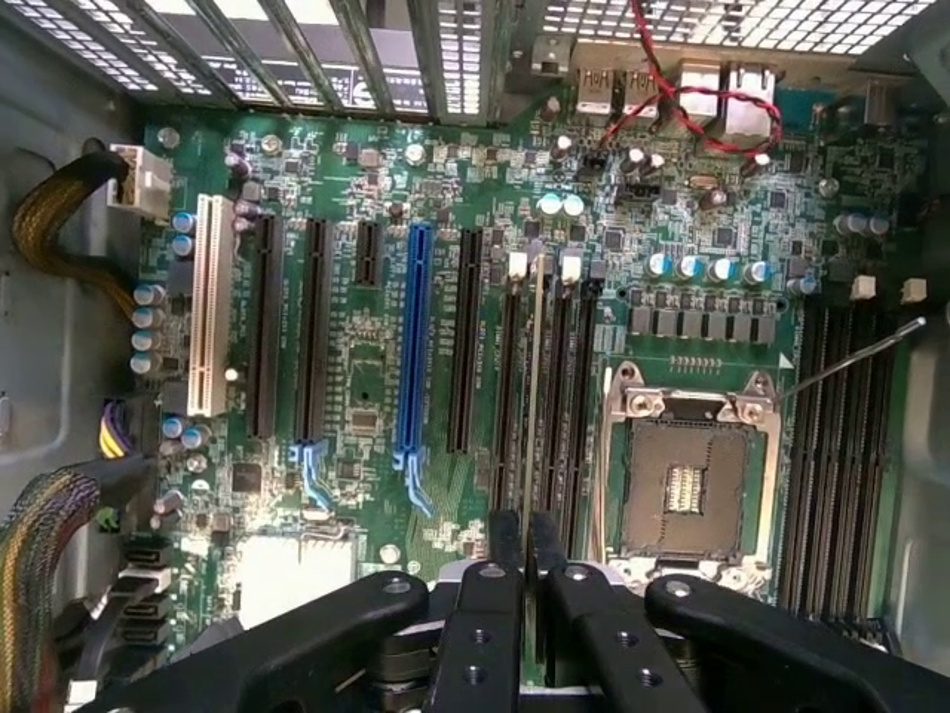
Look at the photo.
To fit around the square processor socket near (688,467), the fingers should spread 1.9 inches.
